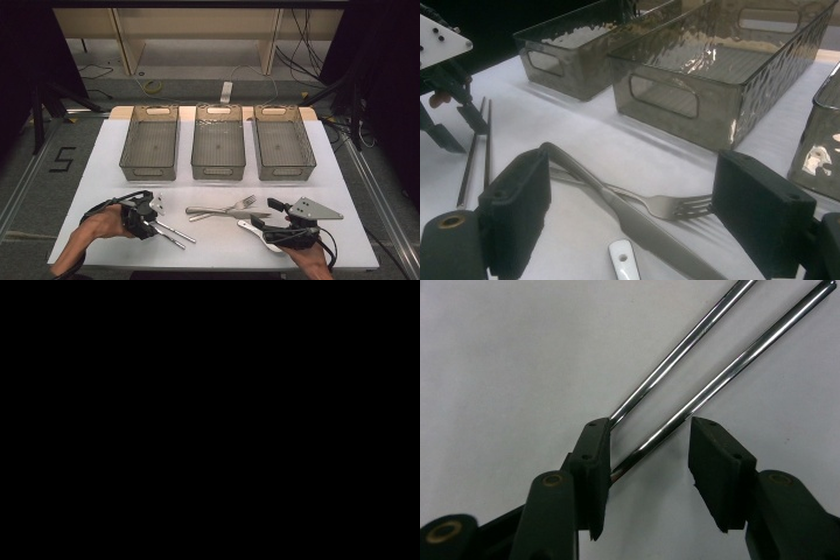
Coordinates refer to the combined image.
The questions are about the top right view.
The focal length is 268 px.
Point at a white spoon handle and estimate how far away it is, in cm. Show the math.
Pixel: (624, 270)
Edges: (615, 271), (637, 265)
Span in pixels = √((637 − 615)² + (271 − 265)²) = 23 px
Physical span ≈ 1.5 cm
Depth = focal length × physical span ÷ span in pixels = 268 × 1.5 ÷ 23 = 17.5 cm
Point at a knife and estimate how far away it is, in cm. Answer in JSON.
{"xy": [643, 226], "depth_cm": 21.2}
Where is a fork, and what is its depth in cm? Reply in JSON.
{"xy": [667, 205], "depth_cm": 22.4}
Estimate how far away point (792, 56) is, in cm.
27.8
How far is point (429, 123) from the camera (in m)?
0.282
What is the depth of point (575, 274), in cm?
19.2
